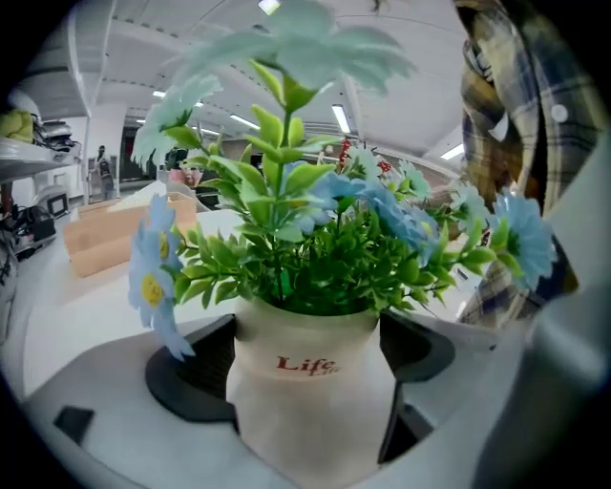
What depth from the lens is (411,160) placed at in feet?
11.254

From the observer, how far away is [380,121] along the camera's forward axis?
2626 millimetres

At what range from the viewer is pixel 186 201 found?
21.4 cm
